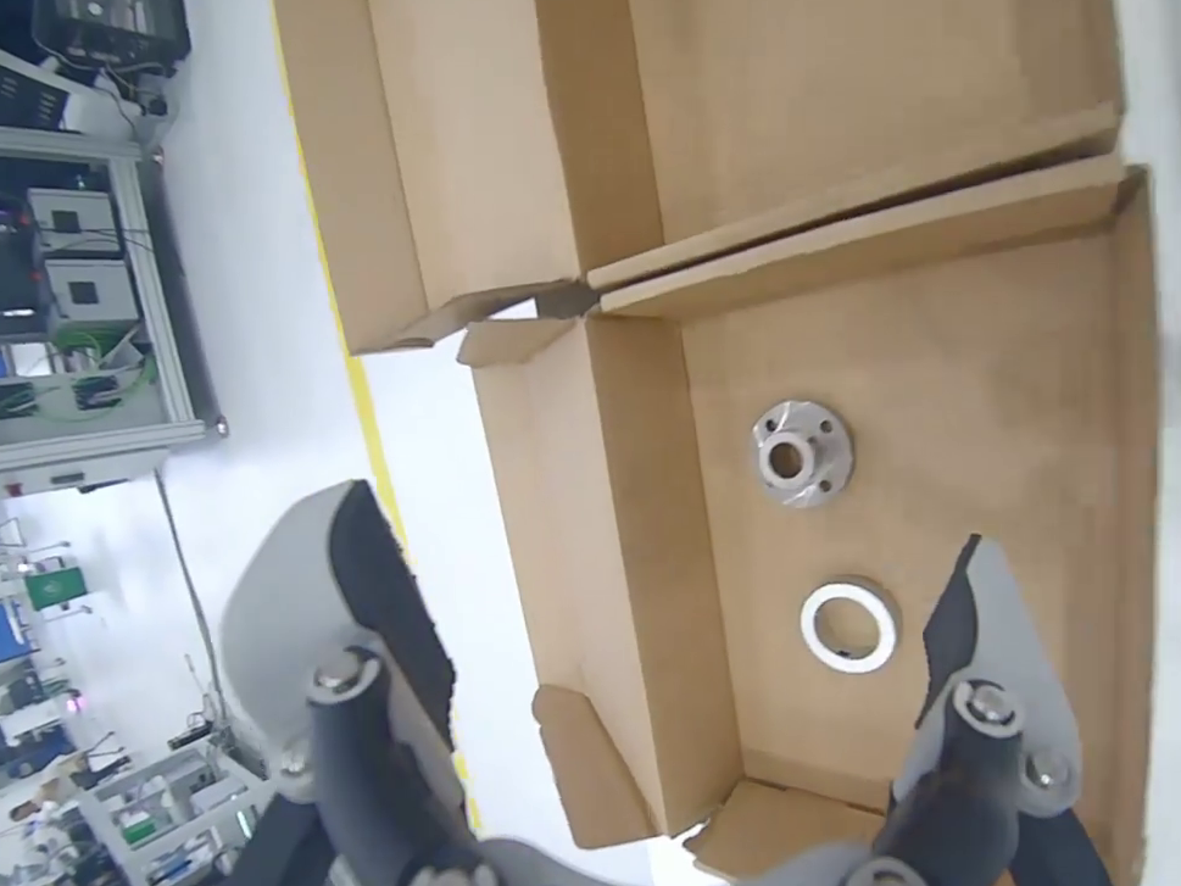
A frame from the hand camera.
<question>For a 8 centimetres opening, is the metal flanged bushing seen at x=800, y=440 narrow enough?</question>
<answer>yes</answer>
